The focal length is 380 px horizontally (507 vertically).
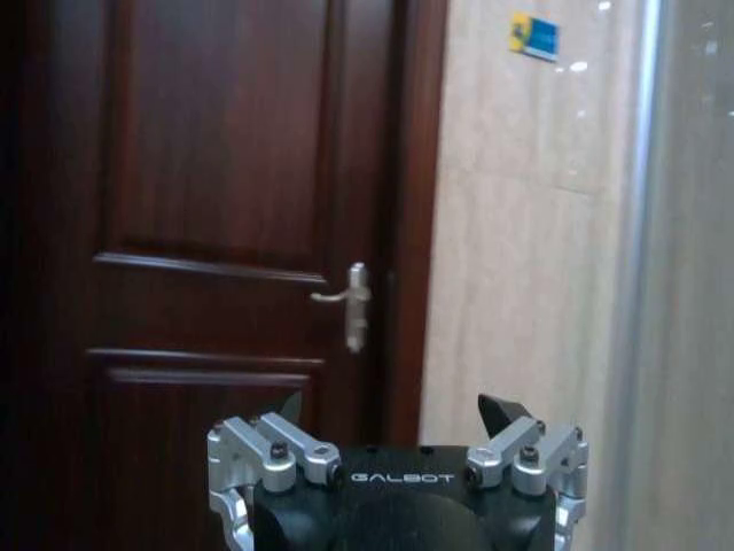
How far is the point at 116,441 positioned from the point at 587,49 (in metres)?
1.19

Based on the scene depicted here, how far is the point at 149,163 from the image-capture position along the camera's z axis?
28.27 inches

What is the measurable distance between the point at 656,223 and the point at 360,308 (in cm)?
70.3

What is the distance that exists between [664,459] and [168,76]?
3.974 ft

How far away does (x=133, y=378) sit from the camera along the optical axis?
0.72m

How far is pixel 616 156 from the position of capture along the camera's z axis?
2.920ft

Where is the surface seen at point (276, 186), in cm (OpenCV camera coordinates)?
(-19.9, -14.6, 78.1)

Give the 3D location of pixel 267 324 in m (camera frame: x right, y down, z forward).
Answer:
(-0.219, 0.070, 0.782)

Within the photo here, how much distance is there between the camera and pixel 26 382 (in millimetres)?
674

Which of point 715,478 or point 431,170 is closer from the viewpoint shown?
point 431,170

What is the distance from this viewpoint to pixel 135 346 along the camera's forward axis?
2.360 ft

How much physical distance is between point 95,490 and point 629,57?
135.3 centimetres

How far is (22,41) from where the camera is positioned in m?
0.65

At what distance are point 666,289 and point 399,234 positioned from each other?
24.81 inches

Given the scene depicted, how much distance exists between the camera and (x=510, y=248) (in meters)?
0.82

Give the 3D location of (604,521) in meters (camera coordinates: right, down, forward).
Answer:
(0.550, 0.429, 0.878)

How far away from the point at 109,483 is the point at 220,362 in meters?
0.26

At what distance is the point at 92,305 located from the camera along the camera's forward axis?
2.290ft

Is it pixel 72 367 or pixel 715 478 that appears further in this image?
pixel 715 478

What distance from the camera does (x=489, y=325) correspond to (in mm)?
811

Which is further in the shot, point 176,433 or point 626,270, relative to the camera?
point 626,270
